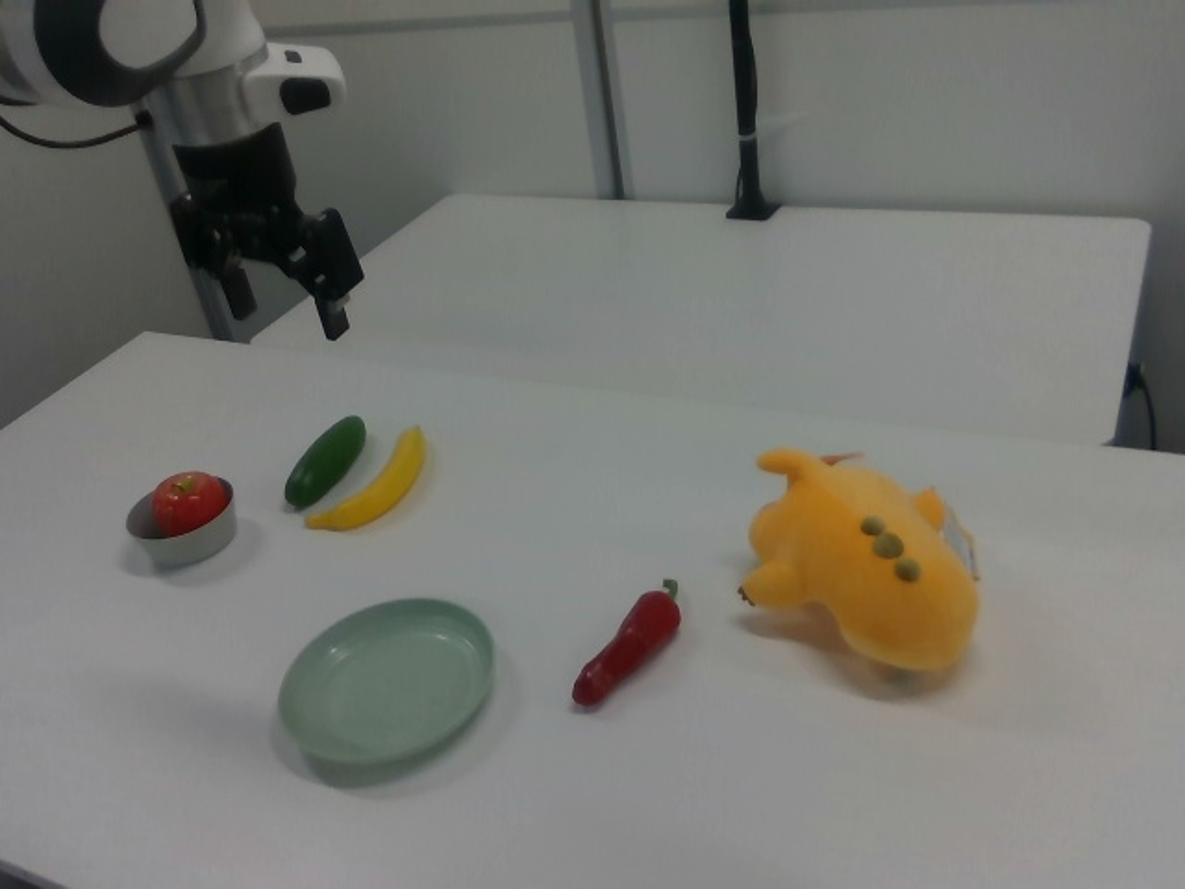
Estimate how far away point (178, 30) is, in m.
0.663
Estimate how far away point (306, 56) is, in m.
0.776
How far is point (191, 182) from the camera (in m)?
0.782
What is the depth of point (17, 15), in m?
0.612
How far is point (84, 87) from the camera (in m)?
0.636
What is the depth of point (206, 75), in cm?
71.9
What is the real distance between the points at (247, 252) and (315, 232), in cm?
8.0
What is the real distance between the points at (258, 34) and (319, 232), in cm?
13.5
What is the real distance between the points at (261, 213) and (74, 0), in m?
0.214
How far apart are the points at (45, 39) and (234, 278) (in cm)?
28.6
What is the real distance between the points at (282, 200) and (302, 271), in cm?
5.4
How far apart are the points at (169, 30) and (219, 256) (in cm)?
22.0
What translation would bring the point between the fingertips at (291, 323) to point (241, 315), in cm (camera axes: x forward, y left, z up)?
1.0, 4.3, 0.7
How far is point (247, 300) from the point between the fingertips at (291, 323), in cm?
4.5
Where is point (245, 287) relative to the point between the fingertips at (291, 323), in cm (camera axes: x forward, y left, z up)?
0.7, 3.9, 2.9
